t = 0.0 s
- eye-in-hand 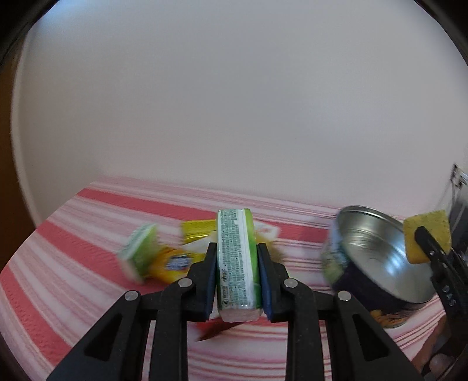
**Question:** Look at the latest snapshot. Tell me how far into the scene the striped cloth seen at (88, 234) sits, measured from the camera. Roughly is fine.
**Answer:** Approximately 26 cm

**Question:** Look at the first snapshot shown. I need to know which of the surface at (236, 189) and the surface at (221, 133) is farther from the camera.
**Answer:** The surface at (236, 189)

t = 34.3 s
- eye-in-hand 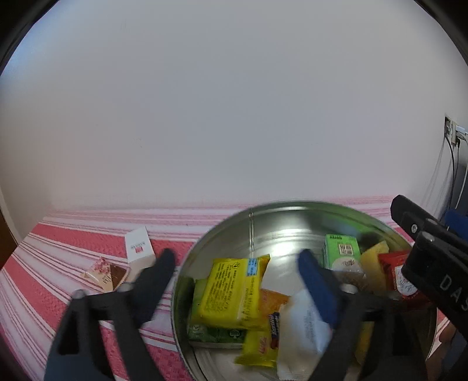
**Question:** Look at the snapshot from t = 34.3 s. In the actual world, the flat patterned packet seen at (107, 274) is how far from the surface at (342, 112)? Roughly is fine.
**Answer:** Approximately 45 cm

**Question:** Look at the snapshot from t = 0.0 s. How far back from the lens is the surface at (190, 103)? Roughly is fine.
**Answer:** Approximately 34 cm

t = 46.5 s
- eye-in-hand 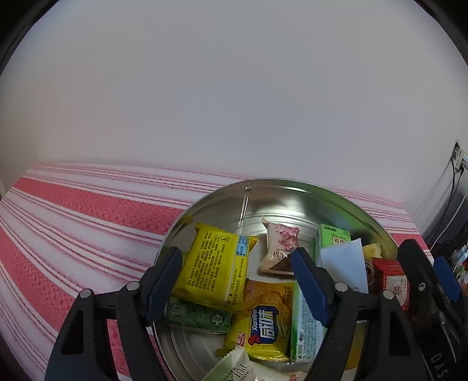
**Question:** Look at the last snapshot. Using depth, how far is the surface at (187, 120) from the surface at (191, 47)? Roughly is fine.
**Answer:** Approximately 12 cm

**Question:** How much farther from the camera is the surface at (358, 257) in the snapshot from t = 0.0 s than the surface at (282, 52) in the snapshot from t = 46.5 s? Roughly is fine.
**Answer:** 10 cm

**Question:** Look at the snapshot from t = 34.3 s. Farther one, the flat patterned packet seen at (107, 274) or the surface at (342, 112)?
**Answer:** The surface at (342, 112)

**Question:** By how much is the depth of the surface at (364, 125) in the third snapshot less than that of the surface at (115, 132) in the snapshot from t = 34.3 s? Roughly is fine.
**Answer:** 5 cm

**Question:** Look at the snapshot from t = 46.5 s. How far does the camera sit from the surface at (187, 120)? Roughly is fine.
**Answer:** Approximately 26 cm

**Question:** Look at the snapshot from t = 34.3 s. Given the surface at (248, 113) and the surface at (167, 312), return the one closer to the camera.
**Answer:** The surface at (167, 312)

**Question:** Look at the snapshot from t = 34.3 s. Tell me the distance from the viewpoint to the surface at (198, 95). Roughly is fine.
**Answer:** Approximately 27 cm

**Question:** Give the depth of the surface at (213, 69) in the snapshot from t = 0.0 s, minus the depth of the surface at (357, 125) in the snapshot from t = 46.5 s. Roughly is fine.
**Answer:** 6 cm

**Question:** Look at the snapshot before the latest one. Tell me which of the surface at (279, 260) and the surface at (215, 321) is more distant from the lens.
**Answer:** The surface at (279, 260)

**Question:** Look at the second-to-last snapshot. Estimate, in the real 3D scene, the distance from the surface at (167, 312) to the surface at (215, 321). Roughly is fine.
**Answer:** Approximately 8 cm

